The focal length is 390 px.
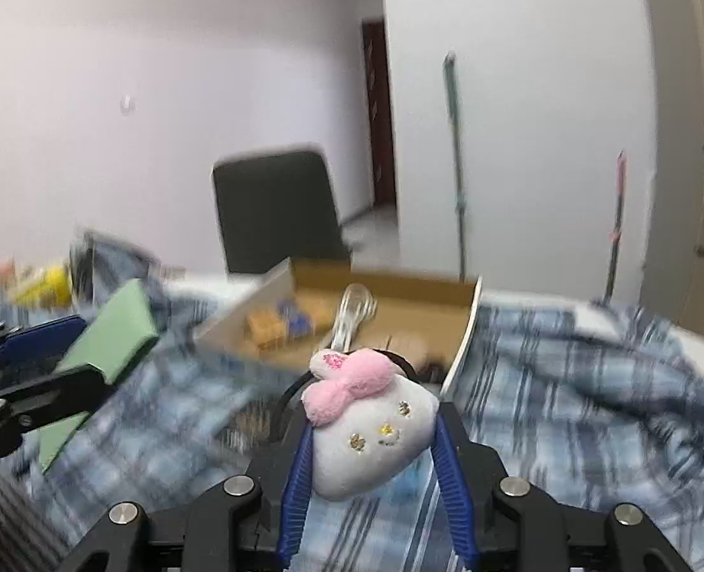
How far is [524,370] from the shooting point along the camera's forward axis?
0.325 m

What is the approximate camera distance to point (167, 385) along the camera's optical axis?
1.143ft

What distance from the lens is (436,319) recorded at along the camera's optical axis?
1.357ft

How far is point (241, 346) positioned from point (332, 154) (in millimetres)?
3354

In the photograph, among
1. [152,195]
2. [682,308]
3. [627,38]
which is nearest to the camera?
[682,308]

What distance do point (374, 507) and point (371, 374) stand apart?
15.6 centimetres

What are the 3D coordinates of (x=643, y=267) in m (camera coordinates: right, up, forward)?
(1.051, 0.085, 1.135)

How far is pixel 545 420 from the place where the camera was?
0.863ft

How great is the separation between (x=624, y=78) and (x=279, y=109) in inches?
93.36

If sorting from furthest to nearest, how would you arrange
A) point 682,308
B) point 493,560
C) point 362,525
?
point 682,308
point 362,525
point 493,560

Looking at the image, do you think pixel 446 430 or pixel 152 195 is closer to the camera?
pixel 446 430

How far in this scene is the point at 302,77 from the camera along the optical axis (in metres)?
2.896

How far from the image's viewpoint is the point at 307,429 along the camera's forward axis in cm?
10.1

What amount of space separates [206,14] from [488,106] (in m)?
1.867

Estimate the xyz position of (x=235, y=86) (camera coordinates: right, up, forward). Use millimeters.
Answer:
(-771, 1312, 2258)

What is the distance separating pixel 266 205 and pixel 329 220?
21.3 centimetres

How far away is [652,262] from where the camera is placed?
1.033 meters

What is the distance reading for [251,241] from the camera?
1.189 metres

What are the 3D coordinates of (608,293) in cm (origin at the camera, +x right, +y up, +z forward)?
(73.3, -1.0, 95.0)

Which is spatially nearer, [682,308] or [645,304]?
[682,308]

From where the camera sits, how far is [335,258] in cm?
131.7

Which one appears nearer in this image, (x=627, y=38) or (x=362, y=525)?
(x=362, y=525)

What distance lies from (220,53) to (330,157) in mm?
1575
